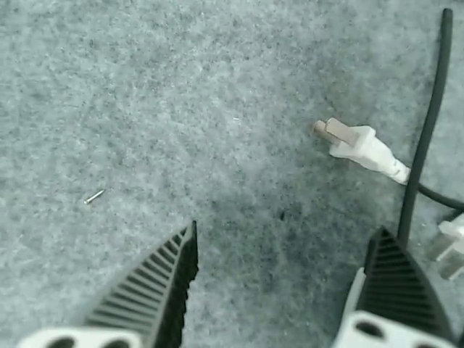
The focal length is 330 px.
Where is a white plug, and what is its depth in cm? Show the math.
Position in the image: (357, 142)
Endpoints: (313, 125), (399, 161)
Span in the image = sqrt((399 - 313)**2 + (161 - 125)**2) = 93 px
Actual span ~ 4.1 cm
Depth = focal length * actual span / span in the image = 330 * 4.1 / 93 = 14.5 cm
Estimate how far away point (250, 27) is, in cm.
16.2
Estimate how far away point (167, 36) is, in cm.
15.7
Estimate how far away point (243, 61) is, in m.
0.16
